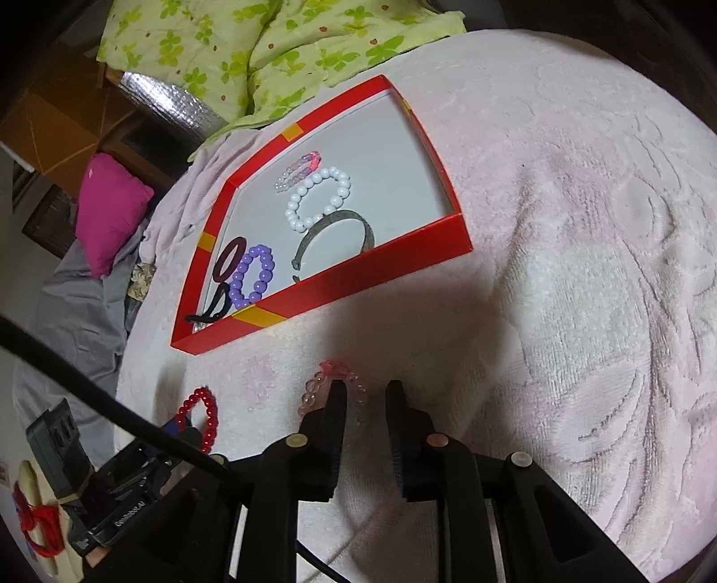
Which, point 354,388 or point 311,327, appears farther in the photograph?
point 311,327

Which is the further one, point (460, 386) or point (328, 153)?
point (328, 153)

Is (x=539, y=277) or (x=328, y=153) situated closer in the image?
(x=539, y=277)

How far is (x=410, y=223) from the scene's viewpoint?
0.507ft

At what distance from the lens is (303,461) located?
0.236ft

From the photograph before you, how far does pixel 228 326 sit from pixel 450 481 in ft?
0.572

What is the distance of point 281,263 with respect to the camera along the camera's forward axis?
0.204m

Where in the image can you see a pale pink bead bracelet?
(334, 368)

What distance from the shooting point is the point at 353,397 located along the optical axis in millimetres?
135

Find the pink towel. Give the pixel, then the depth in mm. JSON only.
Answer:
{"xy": [583, 269], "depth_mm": 97}

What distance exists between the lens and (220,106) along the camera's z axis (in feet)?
1.906

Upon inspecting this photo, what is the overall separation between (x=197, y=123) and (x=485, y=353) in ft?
3.815

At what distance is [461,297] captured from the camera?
12.6 cm

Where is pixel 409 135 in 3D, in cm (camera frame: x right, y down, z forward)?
(3.8, -14.9, 19.0)

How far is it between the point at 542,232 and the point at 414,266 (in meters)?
0.071

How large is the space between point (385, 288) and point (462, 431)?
8.4 centimetres

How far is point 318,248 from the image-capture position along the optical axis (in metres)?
0.186

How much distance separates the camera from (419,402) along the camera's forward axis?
117 millimetres

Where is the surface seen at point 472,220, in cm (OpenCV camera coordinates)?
(6.2, -5.4, 14.1)
